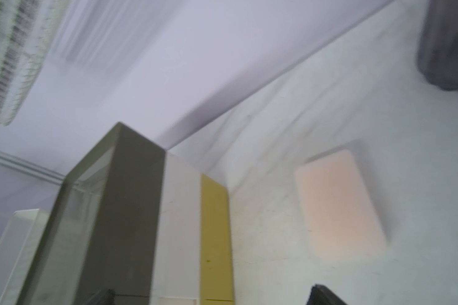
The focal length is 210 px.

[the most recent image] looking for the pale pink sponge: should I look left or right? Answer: Right.
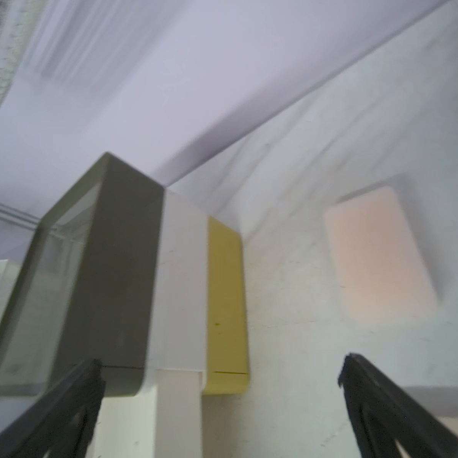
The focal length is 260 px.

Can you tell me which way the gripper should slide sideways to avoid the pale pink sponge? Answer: Left.
